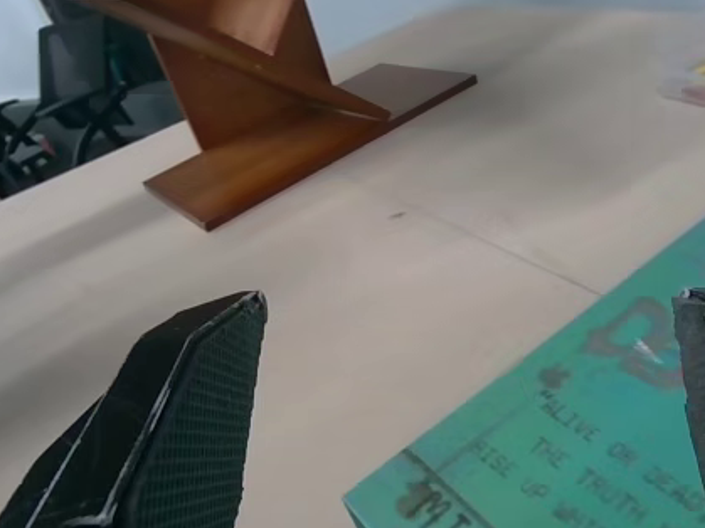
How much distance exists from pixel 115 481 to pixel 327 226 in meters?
0.41

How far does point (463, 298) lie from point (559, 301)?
51 mm

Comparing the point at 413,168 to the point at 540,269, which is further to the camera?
the point at 413,168

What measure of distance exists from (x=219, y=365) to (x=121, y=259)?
1.580ft

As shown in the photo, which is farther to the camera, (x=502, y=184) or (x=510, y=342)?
(x=502, y=184)

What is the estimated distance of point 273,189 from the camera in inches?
21.61

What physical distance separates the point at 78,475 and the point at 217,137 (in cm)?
64.5

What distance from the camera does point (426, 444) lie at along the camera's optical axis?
9.28 inches

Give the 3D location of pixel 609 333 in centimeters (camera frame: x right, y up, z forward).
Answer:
(10.0, -2.7, 25.1)

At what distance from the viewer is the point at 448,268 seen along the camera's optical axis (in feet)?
1.23

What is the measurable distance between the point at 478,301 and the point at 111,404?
284 millimetres

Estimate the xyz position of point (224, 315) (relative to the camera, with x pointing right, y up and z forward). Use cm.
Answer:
(-1.7, -0.7, 9.2)

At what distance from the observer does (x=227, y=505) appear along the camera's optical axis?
0.09 metres

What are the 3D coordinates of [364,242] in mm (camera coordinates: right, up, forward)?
(8, 14, 434)

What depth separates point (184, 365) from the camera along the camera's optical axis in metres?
0.08

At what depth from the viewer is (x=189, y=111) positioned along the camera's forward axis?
0.66 meters

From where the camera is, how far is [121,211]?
24.91 inches

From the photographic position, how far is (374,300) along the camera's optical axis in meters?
0.37

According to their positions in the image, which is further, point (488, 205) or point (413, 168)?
point (413, 168)

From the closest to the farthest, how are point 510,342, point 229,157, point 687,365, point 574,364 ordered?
1. point 687,365
2. point 574,364
3. point 510,342
4. point 229,157

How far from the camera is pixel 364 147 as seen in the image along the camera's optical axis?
0.57m

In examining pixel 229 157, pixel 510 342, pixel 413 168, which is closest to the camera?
pixel 510 342

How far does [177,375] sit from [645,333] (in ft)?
0.70
